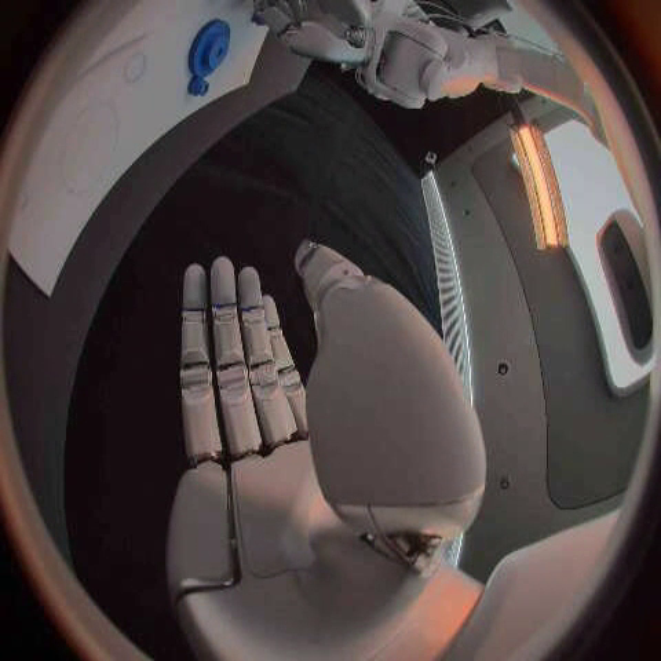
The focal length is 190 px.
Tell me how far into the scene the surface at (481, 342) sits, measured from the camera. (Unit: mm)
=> About 1219 mm
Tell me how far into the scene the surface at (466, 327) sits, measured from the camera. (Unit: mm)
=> About 1374 mm
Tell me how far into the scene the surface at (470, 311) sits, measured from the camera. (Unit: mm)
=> About 1359 mm
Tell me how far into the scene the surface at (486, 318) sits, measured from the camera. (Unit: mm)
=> About 1210 mm
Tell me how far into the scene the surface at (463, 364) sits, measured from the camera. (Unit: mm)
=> About 1267 mm
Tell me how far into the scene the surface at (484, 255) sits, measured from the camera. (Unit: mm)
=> About 1305 mm
